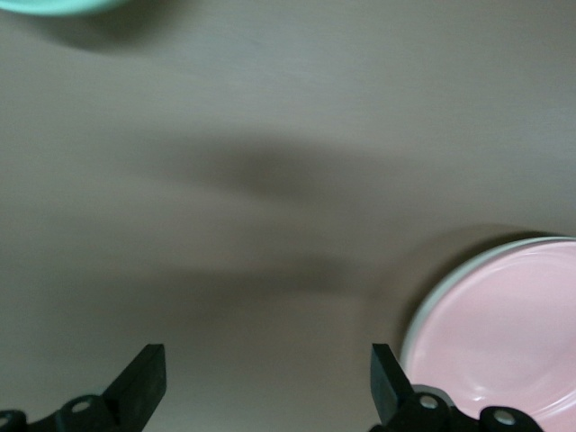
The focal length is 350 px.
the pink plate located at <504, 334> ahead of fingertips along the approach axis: 105 millimetres.
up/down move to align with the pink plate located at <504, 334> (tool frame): 37 millimetres down.
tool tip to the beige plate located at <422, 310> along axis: 90 millimetres.
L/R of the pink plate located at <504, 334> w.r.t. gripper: Right.
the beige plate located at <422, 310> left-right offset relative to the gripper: 107 millimetres to the right.
